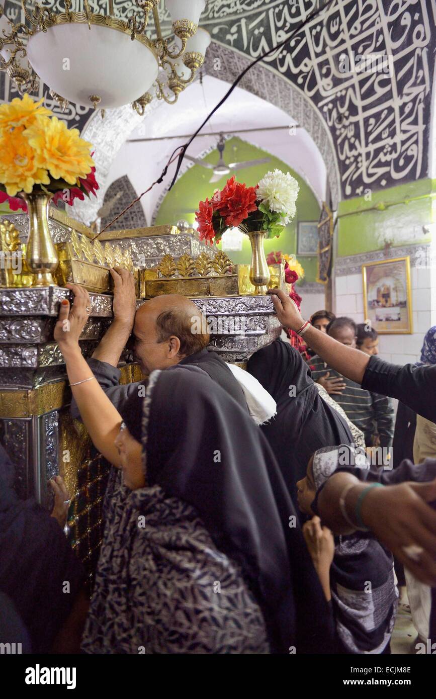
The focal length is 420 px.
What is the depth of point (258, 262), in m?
1.571
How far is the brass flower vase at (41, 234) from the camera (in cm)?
97.8
